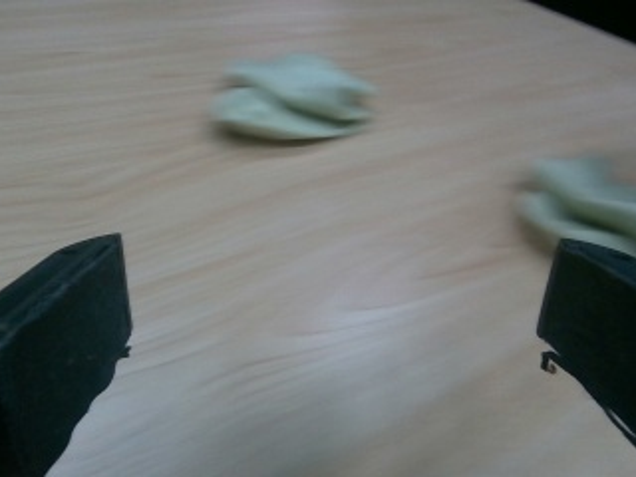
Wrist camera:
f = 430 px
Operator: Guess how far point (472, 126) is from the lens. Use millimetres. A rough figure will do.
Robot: 307 millimetres
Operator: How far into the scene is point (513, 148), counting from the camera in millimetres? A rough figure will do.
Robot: 294 millimetres
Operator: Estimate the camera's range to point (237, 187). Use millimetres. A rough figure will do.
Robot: 221 millimetres
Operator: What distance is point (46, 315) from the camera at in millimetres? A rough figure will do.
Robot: 61 millimetres
